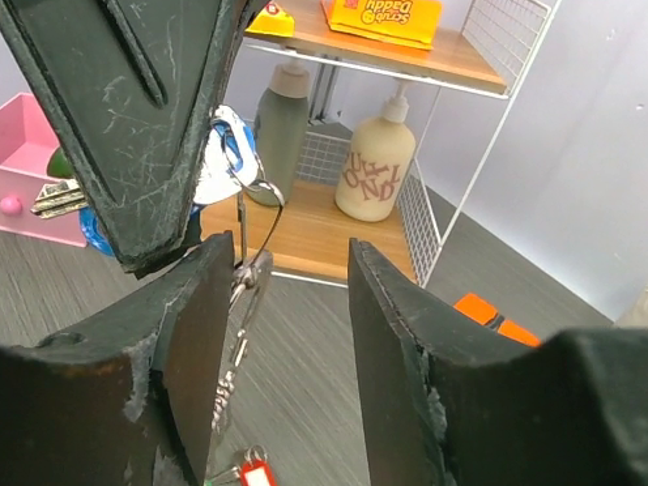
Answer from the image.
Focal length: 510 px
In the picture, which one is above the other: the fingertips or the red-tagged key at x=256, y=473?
In the picture, the fingertips are above the red-tagged key at x=256, y=473.
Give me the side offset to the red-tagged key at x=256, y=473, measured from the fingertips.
That's 1.0 inches left.
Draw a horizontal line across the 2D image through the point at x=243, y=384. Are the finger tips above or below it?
In the 2D image, the finger tips are above the point at x=243, y=384.
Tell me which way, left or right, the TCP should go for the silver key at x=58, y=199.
For the silver key at x=58, y=199, it's left.
